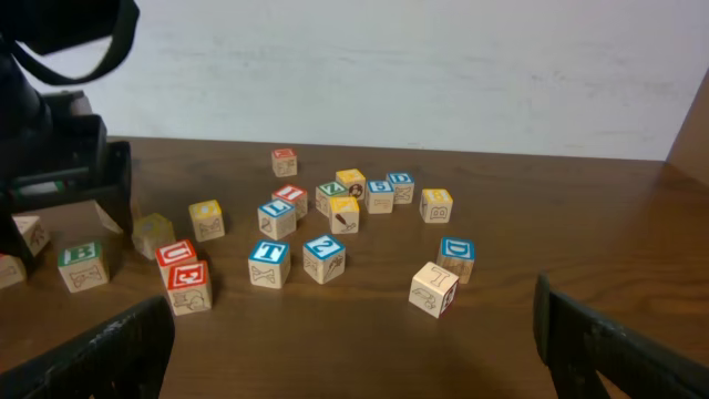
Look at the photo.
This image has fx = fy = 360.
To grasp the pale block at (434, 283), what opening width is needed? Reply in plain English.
The true width of the pale block at (434, 283) is 3.8 centimeters.

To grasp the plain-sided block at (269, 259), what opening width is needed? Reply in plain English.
The true width of the plain-sided block at (269, 259) is 3.7 centimeters.

